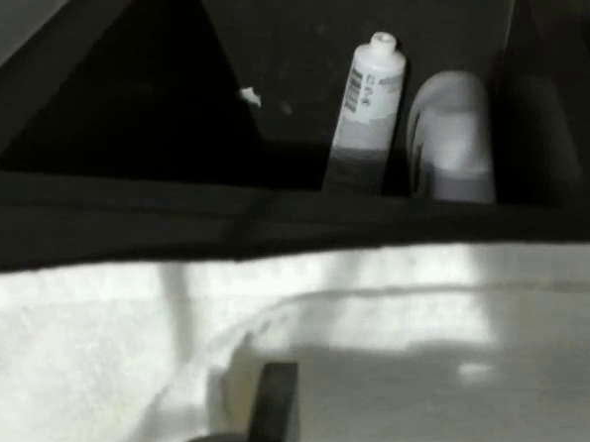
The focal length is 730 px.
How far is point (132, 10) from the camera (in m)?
0.335
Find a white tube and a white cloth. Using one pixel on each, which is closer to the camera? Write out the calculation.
White tube: at (376, 75), depth ≈ 41.4 cm
White cloth: at (500, 358), depth ≈ 16.9 cm
Depths: 16.9 < 41.4
Closer to the camera: white cloth
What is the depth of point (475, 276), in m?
0.167
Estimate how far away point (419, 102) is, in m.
0.429
